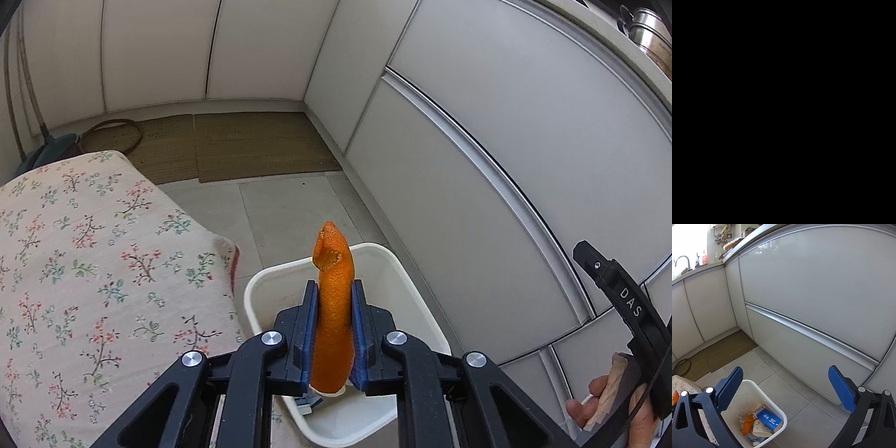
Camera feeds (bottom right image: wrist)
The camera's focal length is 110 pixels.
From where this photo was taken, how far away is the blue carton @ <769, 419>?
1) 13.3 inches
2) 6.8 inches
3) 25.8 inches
1
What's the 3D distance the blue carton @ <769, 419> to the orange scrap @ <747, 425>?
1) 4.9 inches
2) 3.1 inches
1
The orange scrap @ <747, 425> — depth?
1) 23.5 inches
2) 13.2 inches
2
